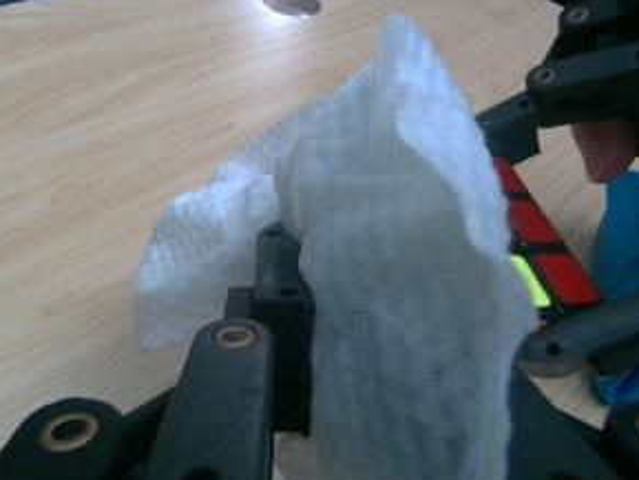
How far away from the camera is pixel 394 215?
0.220 feet

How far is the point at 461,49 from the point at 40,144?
32.0 cm

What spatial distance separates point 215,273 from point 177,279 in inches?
0.50

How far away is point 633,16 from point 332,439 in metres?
0.14

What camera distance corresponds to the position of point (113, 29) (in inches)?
12.75

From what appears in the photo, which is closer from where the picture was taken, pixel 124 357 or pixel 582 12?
pixel 582 12

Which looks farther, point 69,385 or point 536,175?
point 536,175

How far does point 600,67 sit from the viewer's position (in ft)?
0.46

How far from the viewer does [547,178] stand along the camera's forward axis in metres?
0.31

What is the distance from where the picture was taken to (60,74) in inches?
11.08

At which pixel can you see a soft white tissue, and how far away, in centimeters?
[390,246], 6.7 centimeters

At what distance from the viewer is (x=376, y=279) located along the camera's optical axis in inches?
2.72

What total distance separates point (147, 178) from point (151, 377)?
110 millimetres

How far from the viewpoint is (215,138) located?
27.3 cm

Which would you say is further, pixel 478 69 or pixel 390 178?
pixel 478 69

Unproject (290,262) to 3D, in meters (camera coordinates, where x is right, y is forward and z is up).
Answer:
(-0.006, 0.091, -0.004)

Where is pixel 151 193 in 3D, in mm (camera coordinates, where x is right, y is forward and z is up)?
(-86, 236, 24)

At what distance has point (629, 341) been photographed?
0.379 ft
